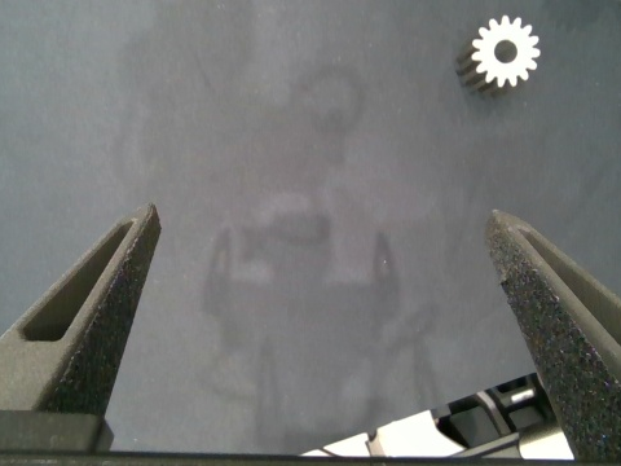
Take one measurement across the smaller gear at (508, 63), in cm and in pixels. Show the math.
True size ≈ 4.0 cm
Edge pixels: (477, 39), (527, 78)
Size in pixels = √((527 − 477)² + (78 − 39)²) = 63 px
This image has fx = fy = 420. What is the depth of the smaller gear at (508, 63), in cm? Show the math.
Distance from the camera = focal length × true size / size in pixels = 420 × 4.0 / 63 = 26.7 cm
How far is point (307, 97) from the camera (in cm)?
28.5
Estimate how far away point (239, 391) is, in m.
0.298
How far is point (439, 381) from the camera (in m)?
0.299
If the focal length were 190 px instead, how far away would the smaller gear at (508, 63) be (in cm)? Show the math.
Distance from the camera = focal length × true size / size in pixels = 190 × 4.0 / 63 = 12.1 cm
